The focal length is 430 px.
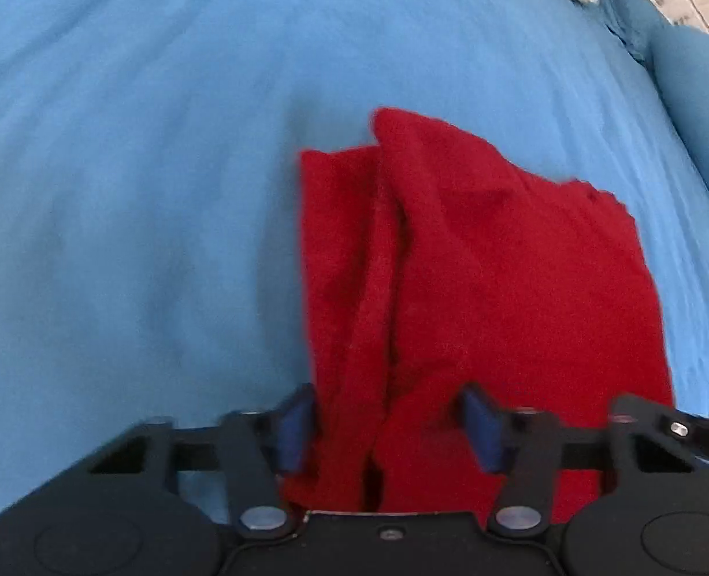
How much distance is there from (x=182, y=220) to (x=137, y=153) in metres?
0.039

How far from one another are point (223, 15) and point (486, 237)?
0.201 m

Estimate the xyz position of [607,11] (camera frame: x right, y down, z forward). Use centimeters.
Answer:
(68.9, -78.9, 86.0)

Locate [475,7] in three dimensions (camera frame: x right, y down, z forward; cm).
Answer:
(12.9, -31.6, 39.3)

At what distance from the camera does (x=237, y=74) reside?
7.82 inches

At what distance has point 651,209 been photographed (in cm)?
38.6

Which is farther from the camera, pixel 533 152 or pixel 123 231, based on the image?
pixel 533 152

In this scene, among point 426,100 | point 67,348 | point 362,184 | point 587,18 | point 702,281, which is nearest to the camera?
point 67,348

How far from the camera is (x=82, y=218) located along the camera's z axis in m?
0.139

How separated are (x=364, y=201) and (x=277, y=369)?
7.8cm

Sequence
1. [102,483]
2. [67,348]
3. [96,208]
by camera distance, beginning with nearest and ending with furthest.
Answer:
[102,483] < [67,348] < [96,208]

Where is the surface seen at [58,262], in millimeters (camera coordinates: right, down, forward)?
(-109, -10, 129)

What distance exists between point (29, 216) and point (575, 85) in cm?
54.3

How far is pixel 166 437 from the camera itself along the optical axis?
8.6 centimetres

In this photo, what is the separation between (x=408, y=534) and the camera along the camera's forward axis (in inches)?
2.24

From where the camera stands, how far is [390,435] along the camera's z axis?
13.3 cm

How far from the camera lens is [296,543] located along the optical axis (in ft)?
0.181

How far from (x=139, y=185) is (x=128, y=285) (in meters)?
0.043

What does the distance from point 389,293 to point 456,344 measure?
30 mm

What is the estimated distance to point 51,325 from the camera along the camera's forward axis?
0.120 meters

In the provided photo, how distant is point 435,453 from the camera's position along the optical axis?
5.59 inches

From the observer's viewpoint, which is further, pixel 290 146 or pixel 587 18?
pixel 587 18
